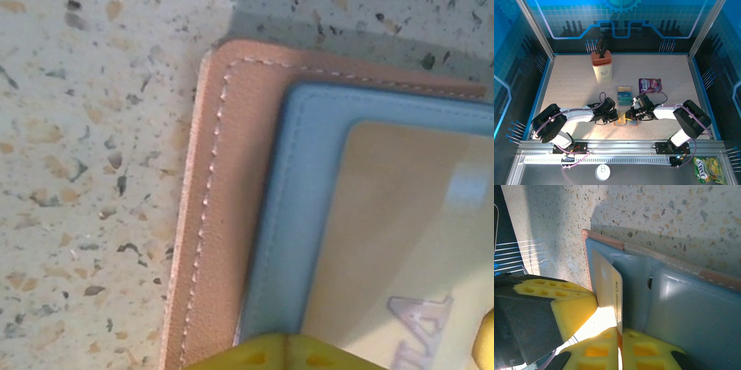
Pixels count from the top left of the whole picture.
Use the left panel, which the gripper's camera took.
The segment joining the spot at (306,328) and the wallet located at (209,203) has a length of 3 centimetres.
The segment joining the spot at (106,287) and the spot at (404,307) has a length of 6 centimetres.
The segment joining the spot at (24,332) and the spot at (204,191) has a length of 4 centimetres.
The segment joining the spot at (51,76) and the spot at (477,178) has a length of 8 centimetres.
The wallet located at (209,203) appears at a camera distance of 8 centimetres.
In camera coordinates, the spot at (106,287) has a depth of 8 centimetres.
